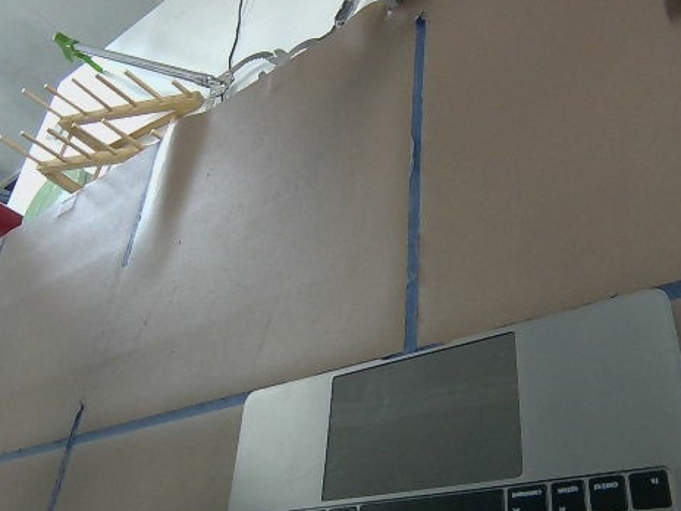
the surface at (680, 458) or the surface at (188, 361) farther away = surface at (188, 361)
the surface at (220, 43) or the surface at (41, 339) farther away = surface at (220, 43)
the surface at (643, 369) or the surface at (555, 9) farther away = surface at (555, 9)
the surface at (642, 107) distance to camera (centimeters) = 42.1
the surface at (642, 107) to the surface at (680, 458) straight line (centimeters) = 22.2
